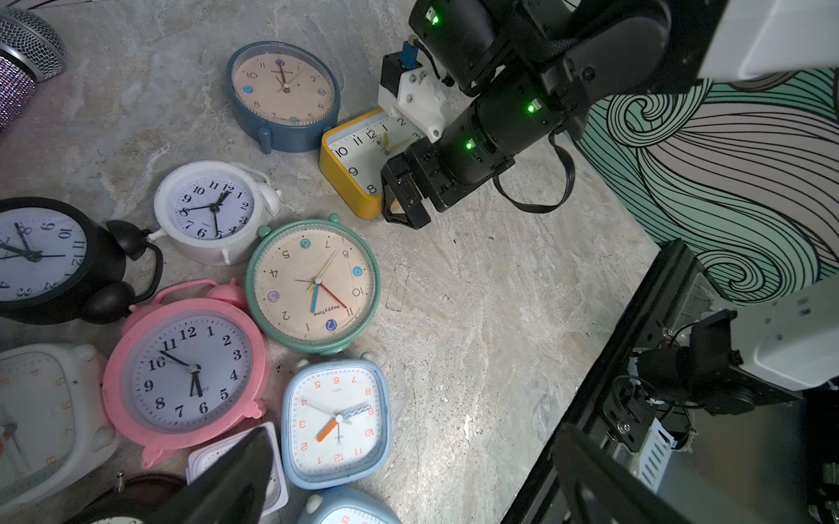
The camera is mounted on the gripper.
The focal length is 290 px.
Q1. Filling the blank in 'the alarm clock at (x=188, y=370) is to the ___ of the yellow rectangular clock at (x=356, y=146)', which word makes it false, right or left?
A1. right

Q2. To set a sponge in the opposite half of the image from the alarm clock at (x=188, y=370), should the robot put it in the right or left half?
A2. right

Q3. Plotting raw top-origin pixel (x, y) centers on a standard y-up chart, which point sits nearer the chart's bottom, the yellow rectangular clock at (x=356, y=146) or the teal round clock at (x=313, y=284)?
A3. the yellow rectangular clock

Q4. If you slide a card upward over the picture from the bottom, which of the alarm clock at (x=188, y=370) or the teal round clock at (x=313, y=284) disappears sooner?
A4. the alarm clock

Q5. If the camera moved only as far as the yellow rectangular clock at (x=356, y=146) is away, would it still fall short of the alarm clock at (x=188, y=370)?
A5. no

Q6. Once the picture is rotated 180 degrees, which would have the smaller top-origin y pixel value, the yellow rectangular clock at (x=356, y=146) or the alarm clock at (x=188, y=370)?
A6. the alarm clock

